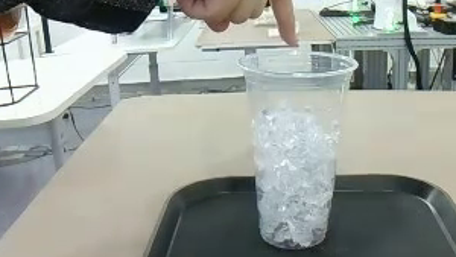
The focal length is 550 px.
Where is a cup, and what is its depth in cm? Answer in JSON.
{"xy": [294, 85], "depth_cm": 37.9}
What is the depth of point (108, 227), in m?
0.498
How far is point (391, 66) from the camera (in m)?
2.427
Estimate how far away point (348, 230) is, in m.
0.463
